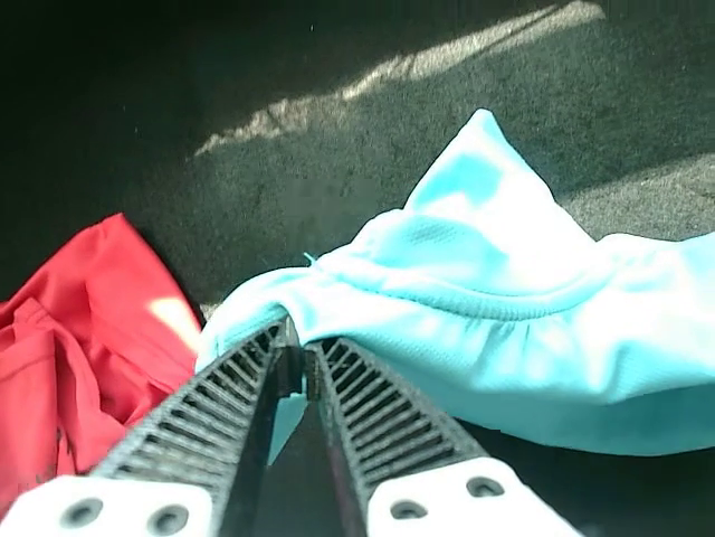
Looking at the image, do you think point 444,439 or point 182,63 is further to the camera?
point 182,63

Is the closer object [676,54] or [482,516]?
[482,516]

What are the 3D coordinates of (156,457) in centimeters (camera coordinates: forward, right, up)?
(8.5, -3.1, -3.3)

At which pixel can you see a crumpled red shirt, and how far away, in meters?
(78, 337), 0.339 meters

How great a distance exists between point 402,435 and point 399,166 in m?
0.256

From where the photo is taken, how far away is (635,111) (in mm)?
303

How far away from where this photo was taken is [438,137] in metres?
0.326

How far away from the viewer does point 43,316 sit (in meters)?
0.341

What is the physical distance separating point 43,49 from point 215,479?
0.444 meters

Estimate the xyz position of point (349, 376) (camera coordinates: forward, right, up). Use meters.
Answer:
(0.111, 0.001, -0.025)

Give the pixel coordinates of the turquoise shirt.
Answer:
(503,303)

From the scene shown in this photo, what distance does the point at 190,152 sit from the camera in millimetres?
364

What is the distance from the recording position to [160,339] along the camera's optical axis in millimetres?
330

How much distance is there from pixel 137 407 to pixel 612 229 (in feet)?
1.009

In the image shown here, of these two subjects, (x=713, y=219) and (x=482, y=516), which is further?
(x=713, y=219)

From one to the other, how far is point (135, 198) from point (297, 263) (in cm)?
13.4

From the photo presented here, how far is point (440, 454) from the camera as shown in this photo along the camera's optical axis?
88mm

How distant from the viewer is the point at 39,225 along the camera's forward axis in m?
0.384

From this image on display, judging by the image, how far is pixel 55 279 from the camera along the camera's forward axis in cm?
34.9
